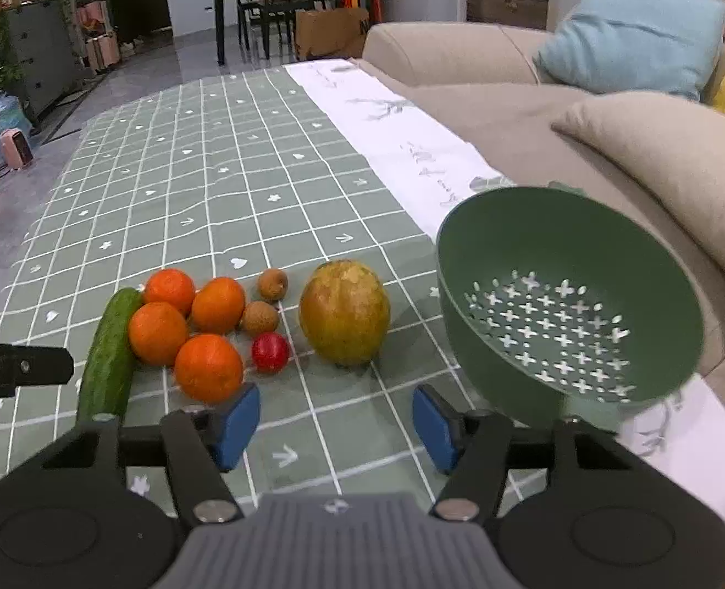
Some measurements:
Query: how much behind the empty colander at (566, 298) is pixel (610, 46)
Use inches. A rough figure will do.
Result: 15 inches
Query: Work out how far pixel (168, 132) is from the camera's viewpoint. Use inches. A rough figure will do.
Result: 24 inches
Query: Need the camera-distance difference: pixel (73, 20) minus pixel (217, 121). Use inches. A rough figure will do.
Result: 89 inches
